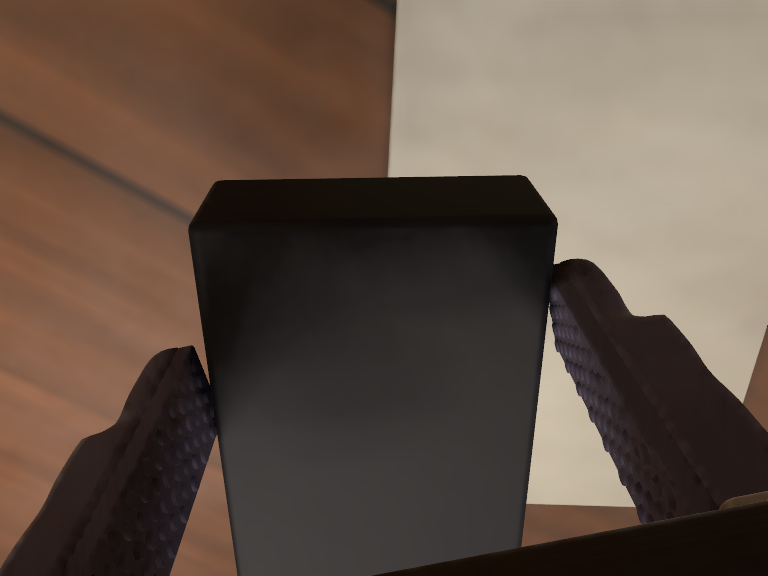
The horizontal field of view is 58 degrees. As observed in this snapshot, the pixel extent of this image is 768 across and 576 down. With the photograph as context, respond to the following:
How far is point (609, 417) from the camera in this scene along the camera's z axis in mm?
111

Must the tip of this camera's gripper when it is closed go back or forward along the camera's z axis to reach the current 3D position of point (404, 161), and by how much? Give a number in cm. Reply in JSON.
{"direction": "forward", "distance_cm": 16.6}

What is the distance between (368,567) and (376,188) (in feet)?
0.302

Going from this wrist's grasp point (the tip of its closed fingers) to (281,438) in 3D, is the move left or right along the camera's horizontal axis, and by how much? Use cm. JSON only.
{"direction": "left", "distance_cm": 2.0}

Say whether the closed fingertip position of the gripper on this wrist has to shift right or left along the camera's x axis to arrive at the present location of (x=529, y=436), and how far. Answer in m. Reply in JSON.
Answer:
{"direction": "right", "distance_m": 0.034}

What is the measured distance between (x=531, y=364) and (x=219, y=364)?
0.211ft

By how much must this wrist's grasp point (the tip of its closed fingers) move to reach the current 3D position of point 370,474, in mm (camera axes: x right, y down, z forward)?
(-1, 30, 4)

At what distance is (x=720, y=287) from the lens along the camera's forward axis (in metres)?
0.347

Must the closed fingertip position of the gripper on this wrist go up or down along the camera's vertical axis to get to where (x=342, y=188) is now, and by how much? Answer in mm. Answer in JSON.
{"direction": "up", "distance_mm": 33}

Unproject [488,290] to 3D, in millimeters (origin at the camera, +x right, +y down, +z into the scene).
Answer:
(20, 0, 136)

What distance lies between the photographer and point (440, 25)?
0.966 feet

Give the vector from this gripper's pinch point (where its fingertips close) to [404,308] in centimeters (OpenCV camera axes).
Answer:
(0.6, -0.8, -1.5)

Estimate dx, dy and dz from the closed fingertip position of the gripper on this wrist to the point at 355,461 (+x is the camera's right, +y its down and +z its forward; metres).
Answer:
(-0.005, 0.026, 0.002)

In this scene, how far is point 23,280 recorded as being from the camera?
1.131ft

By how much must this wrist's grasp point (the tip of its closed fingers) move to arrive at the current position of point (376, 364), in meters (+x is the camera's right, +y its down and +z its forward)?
(0.000, 0.003, -0.010)

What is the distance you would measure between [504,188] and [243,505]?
0.092 metres

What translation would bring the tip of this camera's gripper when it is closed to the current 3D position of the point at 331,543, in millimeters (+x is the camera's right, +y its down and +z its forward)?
(-11, 48, 13)

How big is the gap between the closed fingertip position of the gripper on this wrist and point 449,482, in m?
0.036

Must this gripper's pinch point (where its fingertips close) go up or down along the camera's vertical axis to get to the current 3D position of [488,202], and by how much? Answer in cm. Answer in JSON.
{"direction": "up", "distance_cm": 2.9}

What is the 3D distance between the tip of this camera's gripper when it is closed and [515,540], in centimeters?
6.0
